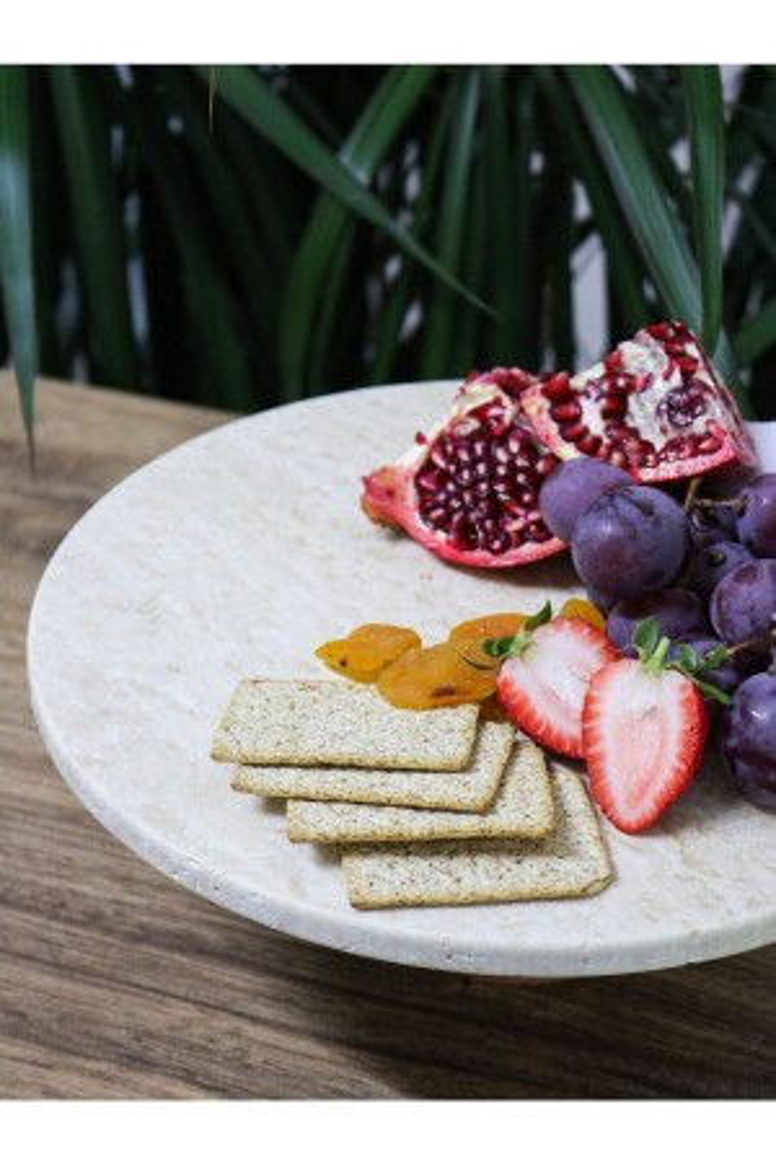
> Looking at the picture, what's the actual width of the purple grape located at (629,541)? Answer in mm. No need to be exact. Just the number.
28
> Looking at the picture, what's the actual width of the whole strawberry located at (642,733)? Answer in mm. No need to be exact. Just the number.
28
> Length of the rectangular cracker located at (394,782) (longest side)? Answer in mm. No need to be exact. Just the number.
61
